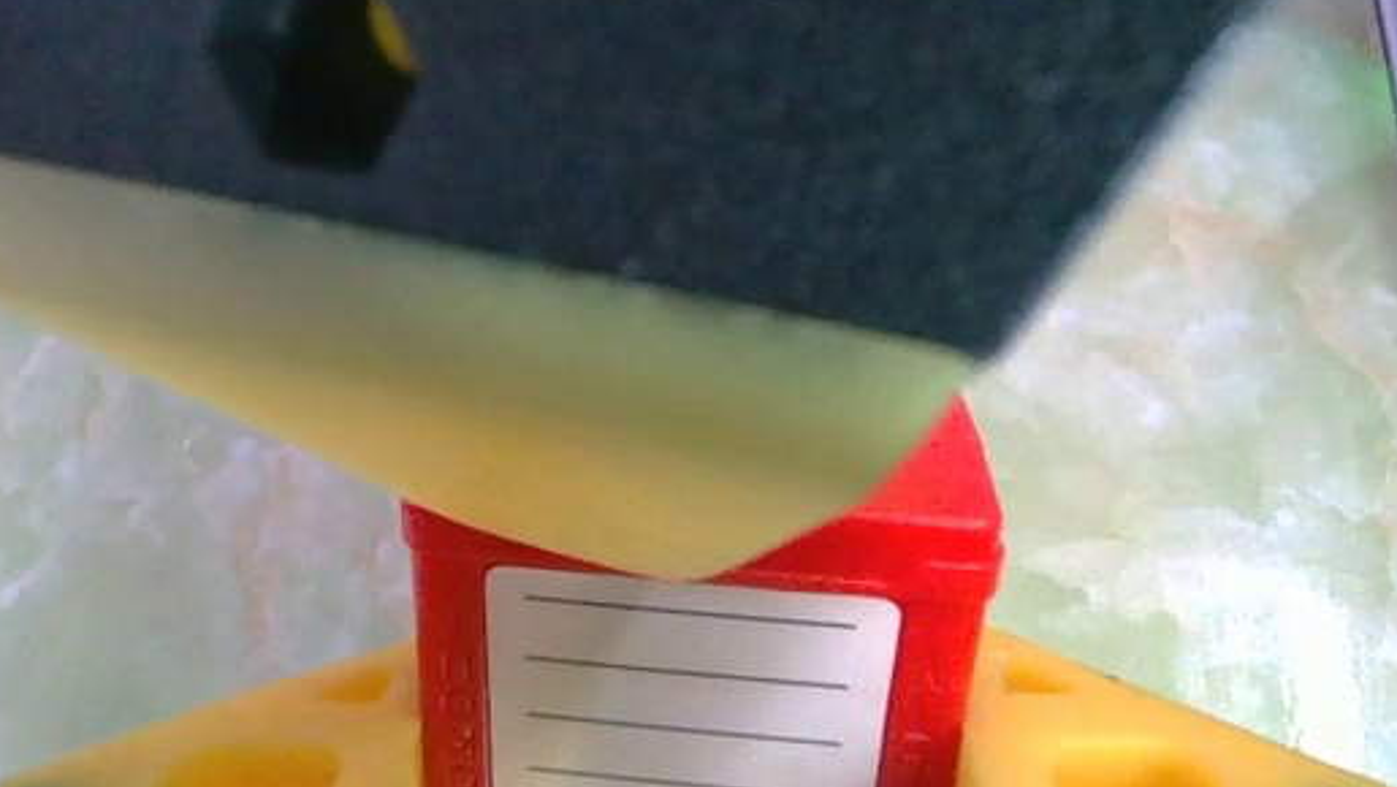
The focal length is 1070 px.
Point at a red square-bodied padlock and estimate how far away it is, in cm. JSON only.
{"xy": [690, 761], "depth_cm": 7.2}
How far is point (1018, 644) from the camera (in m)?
0.083
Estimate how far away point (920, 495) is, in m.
0.067
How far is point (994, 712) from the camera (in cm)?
7.2
